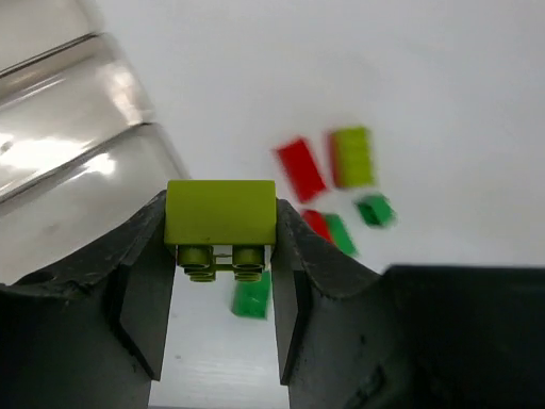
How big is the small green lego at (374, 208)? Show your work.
Physical span ≈ 3.7 cm
Endpoints: (368, 196), (384, 227)
Span in pixels = sqrt((384 - 368)^2 + (227 - 196)^2) = 35 px
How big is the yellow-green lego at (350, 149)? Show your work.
Physical span ≈ 6.0 cm
Endpoints: (348, 128), (355, 186)
Span in pixels = sqrt((355 - 348)^2 + (186 - 128)^2) = 58 px
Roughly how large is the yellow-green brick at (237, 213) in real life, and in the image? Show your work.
Physical span ≈ 3.3 cm
Endpoints: (166, 213), (276, 213)
Span in pixels = 276 - 166 = 110 px
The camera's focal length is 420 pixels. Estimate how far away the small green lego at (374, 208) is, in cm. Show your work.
Depth = focal length * physical span / span in pixels = 420 * 3.7 / 35 = 44.4 cm
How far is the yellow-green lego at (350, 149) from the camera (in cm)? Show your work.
Depth = focal length * physical span / span in pixels = 420 * 6.0 / 58 = 43.4 cm
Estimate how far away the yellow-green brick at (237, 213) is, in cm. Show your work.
Depth = focal length * physical span / span in pixels = 420 * 3.3 / 110 = 12.6 cm
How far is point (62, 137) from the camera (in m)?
0.369
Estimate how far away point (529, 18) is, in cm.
59.0
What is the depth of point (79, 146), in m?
0.374
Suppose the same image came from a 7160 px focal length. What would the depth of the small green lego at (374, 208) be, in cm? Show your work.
Depth = focal length * physical span / span in pixels = 7160 * 3.7 / 35 = 756.9 cm
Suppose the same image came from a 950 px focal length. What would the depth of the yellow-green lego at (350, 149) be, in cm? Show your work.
Depth = focal length * physical span / span in pixels = 950 * 6.0 / 58 = 98.3 cm
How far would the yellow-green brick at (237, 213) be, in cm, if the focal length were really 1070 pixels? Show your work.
Depth = focal length * physical span / span in pixels = 1070 * 3.3 / 110 = 32.1 cm
